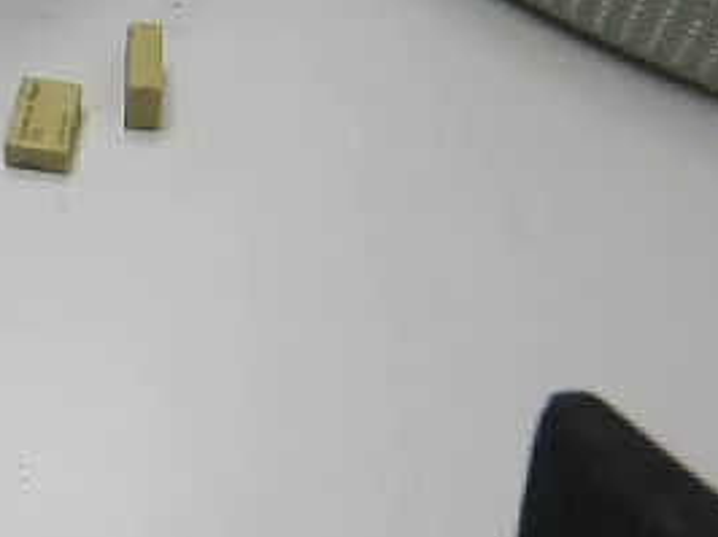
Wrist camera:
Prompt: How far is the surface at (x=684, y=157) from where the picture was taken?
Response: 0.478 meters

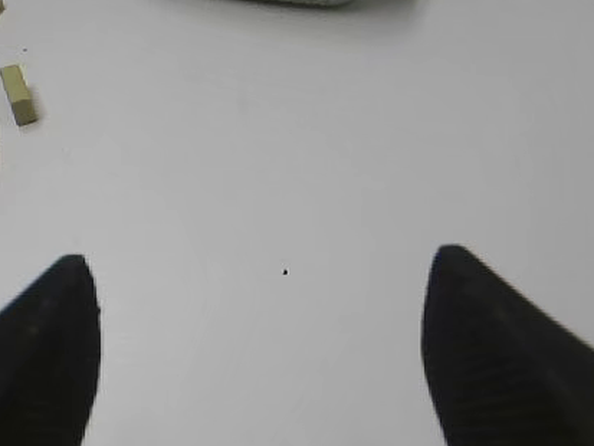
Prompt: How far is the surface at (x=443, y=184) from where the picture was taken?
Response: 0.419 meters

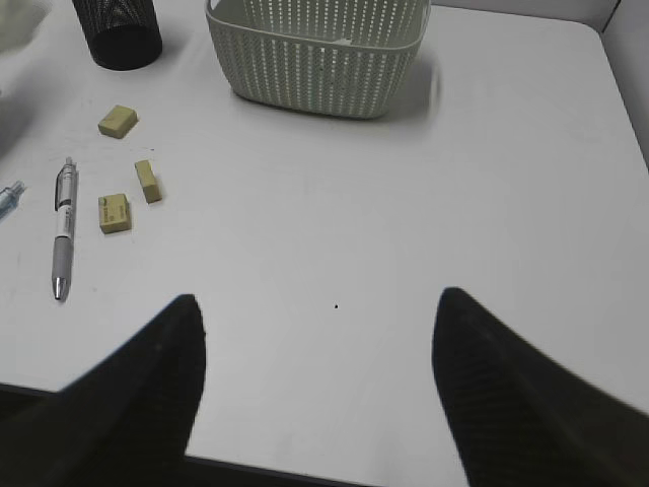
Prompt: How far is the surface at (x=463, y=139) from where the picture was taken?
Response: 0.497 meters

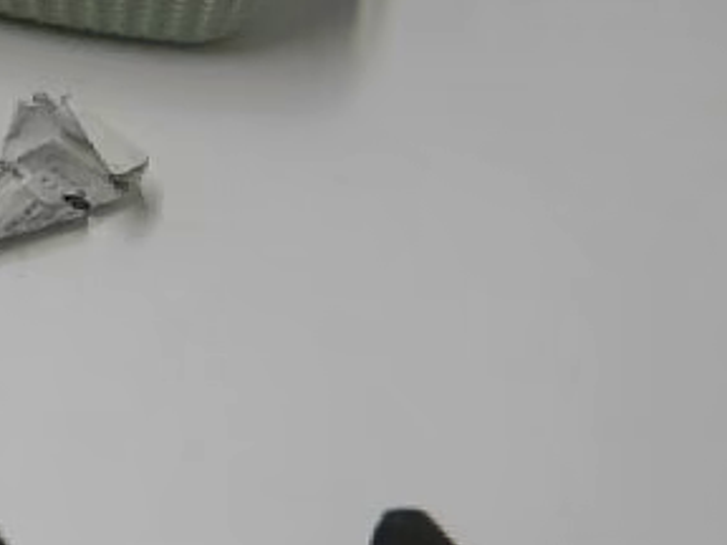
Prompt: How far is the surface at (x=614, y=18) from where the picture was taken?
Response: 0.522 meters

